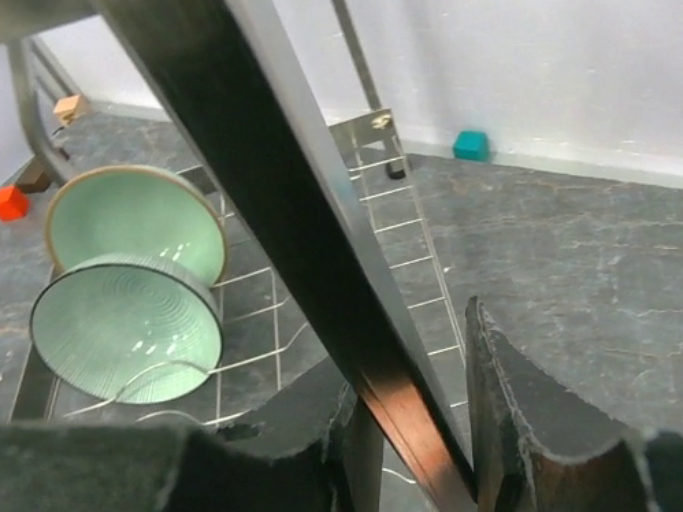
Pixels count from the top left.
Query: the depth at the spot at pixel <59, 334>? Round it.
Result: 0.38 meters
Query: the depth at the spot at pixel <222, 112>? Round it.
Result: 0.06 meters
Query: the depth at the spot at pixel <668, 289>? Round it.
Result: 0.38 meters
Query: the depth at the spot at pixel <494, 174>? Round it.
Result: 0.51 meters
